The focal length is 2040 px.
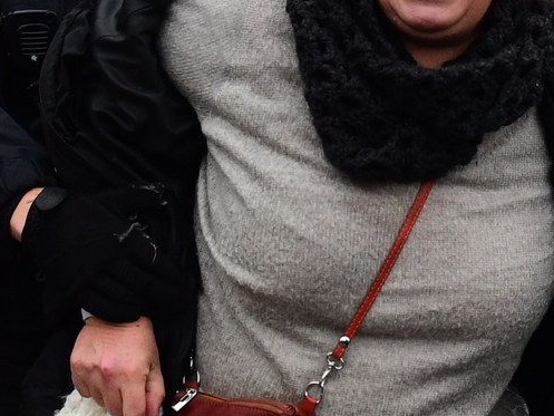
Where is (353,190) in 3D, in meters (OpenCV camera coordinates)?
(0.09, -0.02, 2.48)

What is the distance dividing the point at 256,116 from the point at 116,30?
0.22 meters

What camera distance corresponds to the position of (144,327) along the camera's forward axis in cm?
257

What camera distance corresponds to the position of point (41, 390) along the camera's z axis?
107 inches

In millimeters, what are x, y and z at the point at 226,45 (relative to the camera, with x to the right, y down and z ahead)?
(-63, -206, 2574)

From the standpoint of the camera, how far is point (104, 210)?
261cm

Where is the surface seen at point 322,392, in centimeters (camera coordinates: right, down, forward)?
(6, 22, 249)

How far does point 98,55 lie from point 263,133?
24 centimetres

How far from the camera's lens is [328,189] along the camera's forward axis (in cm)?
248

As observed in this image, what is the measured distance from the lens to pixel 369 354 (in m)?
2.49

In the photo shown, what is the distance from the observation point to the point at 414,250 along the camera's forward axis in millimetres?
2481

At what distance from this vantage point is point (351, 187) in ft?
8.15

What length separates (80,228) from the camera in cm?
264

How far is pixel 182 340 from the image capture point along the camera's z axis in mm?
2568

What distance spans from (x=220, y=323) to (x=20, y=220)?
0.37 m

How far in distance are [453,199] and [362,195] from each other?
0.12 metres

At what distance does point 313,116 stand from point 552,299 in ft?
1.32
